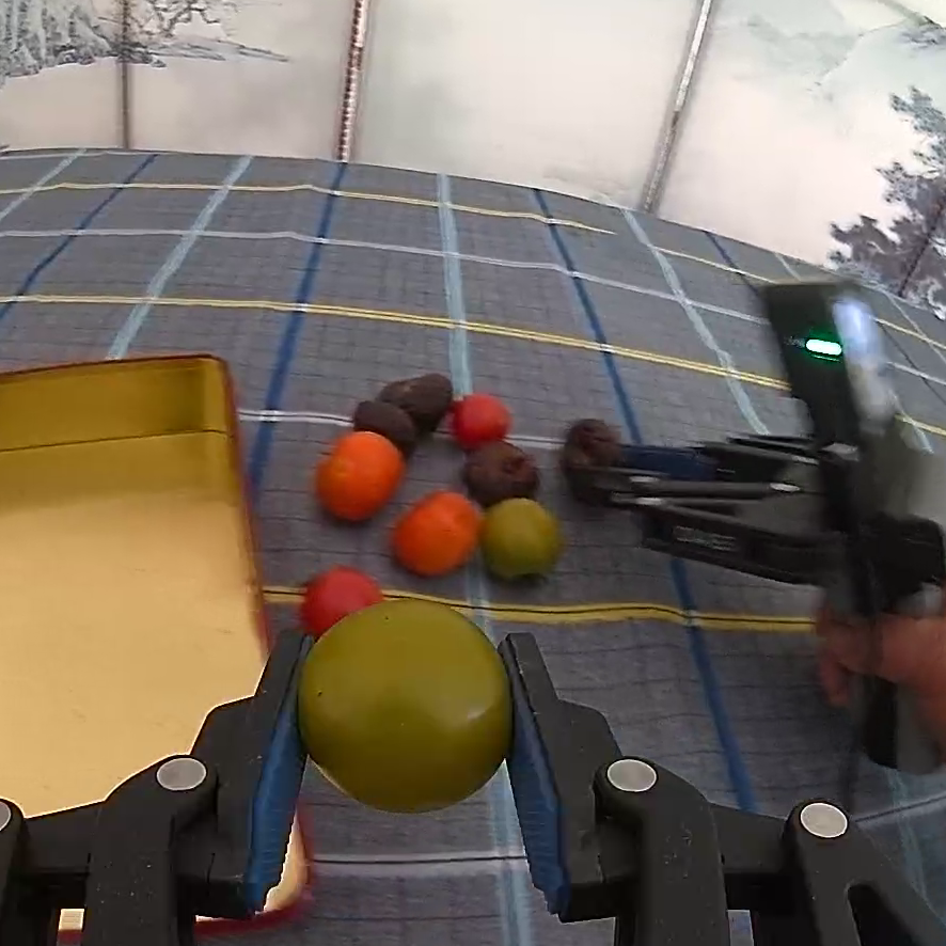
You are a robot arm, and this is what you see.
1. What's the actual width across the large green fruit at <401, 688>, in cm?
3
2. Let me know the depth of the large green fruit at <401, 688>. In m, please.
0.09
